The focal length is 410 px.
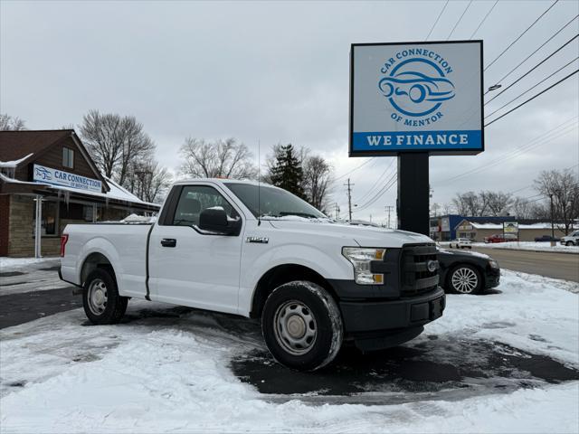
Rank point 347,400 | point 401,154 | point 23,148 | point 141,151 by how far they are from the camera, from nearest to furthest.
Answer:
point 347,400
point 401,154
point 23,148
point 141,151

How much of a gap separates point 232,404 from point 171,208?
9.05 feet

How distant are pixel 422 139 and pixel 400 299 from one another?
718cm

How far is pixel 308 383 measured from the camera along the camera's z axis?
3.53 meters

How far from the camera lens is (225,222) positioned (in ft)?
13.6

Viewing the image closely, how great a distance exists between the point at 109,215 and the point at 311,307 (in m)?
25.4

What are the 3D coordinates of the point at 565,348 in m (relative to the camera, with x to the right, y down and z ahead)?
(3.27, 1.56, 4.81)

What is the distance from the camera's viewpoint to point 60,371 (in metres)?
3.68

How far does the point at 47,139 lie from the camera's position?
22859 millimetres

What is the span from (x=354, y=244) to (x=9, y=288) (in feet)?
31.1

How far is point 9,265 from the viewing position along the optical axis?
15812mm

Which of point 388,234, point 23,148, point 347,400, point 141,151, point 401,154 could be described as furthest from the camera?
point 141,151

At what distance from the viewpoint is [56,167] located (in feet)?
75.0

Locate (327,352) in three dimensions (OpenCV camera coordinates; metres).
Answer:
(0.34, 1.19, 3.56)

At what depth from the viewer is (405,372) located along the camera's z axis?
12.8 ft

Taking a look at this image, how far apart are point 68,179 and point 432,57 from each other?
21.4m

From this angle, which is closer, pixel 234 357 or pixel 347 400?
pixel 347 400

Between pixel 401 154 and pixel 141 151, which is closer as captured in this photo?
pixel 401 154

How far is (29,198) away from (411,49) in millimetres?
18599

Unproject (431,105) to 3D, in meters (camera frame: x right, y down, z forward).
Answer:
(3.49, -2.76, 10.02)

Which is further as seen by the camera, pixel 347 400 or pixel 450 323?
pixel 450 323

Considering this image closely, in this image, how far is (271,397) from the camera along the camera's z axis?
10.5ft

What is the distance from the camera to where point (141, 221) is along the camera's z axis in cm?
556
